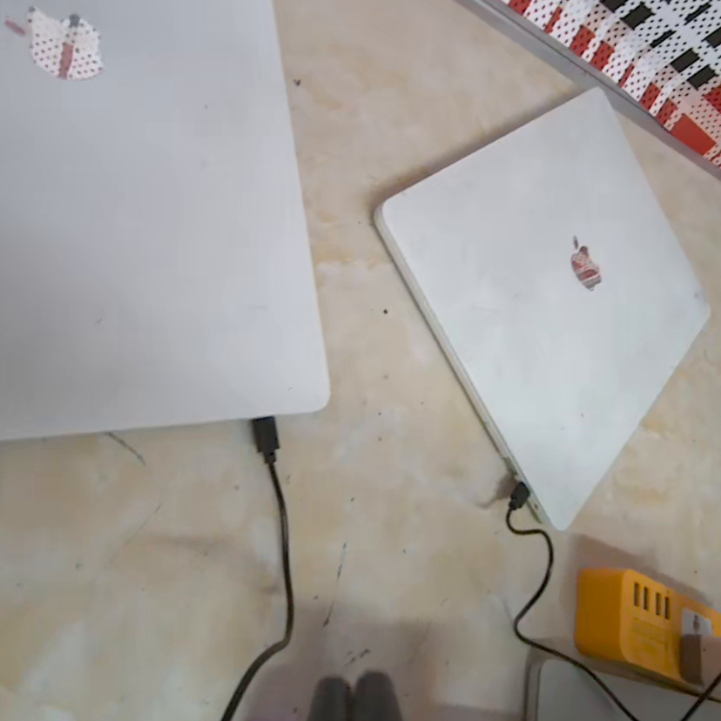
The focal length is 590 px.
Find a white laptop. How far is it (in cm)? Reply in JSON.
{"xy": [535, 247], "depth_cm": 39.8}
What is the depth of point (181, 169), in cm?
26.4
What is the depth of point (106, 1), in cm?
26.1
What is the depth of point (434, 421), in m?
0.333
